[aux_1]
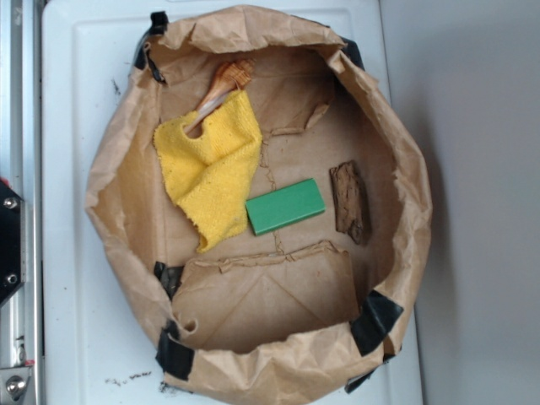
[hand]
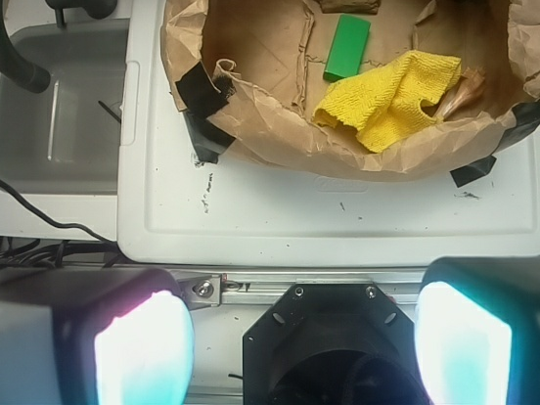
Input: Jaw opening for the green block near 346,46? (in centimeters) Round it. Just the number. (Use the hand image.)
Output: 3
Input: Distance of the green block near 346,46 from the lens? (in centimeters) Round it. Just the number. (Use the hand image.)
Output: 29
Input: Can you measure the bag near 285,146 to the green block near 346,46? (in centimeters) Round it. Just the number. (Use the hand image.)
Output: 16
